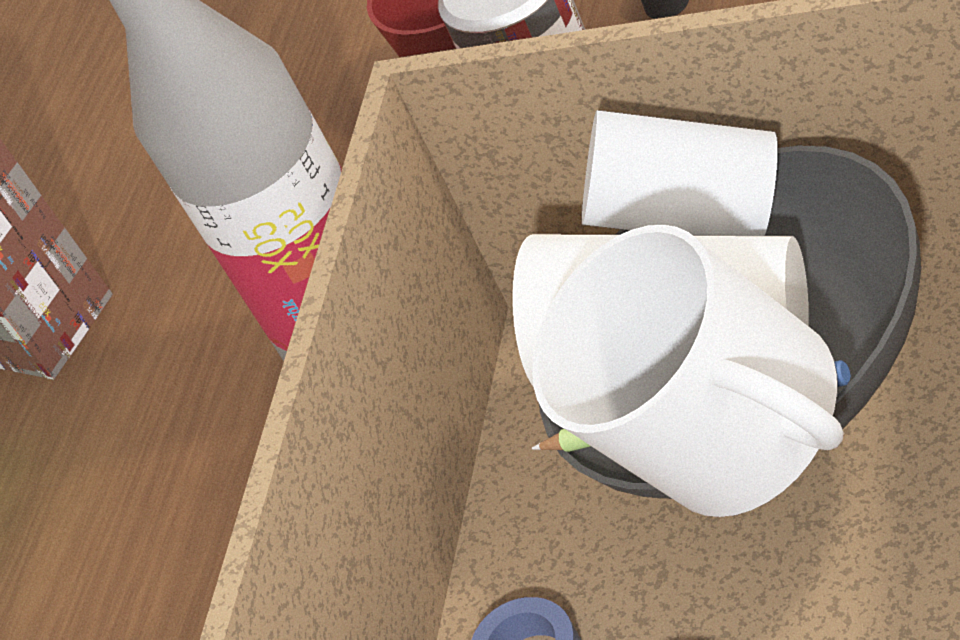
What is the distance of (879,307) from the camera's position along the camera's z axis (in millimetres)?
817

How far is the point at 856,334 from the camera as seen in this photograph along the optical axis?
82.1 centimetres

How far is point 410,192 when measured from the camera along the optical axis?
0.907 meters

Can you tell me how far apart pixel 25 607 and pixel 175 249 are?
0.803 feet

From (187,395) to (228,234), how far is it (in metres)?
0.161

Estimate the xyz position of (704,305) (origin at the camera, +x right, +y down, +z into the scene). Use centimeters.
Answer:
(8.8, -0.6, 76.3)

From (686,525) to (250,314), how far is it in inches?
12.33

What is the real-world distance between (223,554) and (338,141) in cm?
29.2

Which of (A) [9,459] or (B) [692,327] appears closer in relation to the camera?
(B) [692,327]

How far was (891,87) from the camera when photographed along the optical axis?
851 mm

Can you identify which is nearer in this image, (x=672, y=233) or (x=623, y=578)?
(x=672, y=233)

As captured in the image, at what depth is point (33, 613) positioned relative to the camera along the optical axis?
99.2cm

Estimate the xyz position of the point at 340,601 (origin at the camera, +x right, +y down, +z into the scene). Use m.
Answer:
(-0.057, 0.116, 0.802)

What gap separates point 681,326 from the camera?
30.34 inches

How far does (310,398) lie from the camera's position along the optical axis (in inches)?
31.24

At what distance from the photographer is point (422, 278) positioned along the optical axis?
0.912 metres

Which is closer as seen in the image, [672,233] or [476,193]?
[672,233]
